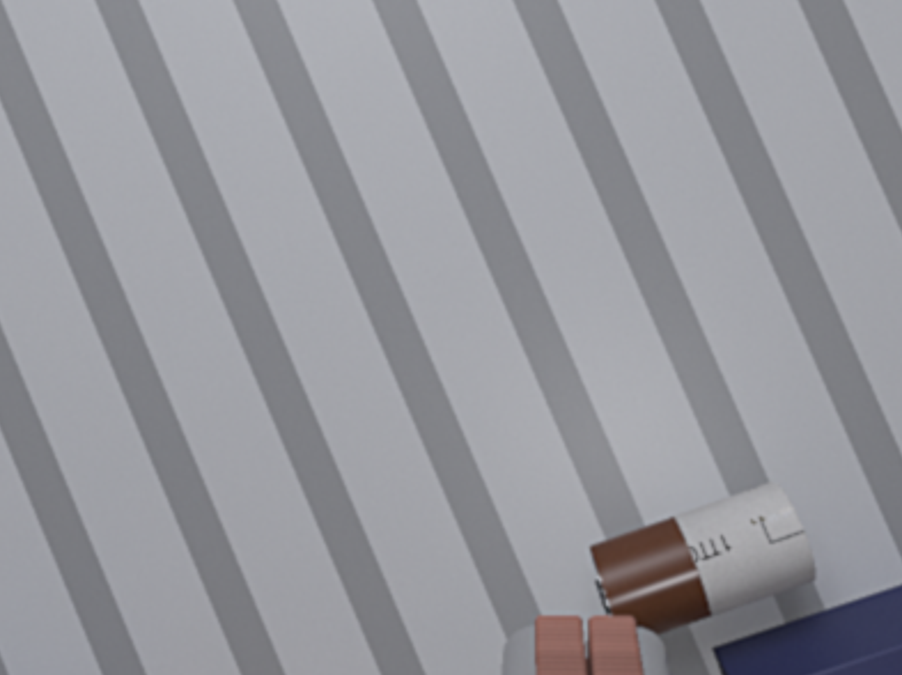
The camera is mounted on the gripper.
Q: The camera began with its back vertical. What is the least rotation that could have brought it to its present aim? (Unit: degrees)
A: 84
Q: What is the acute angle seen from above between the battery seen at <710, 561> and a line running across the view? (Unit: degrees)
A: 19
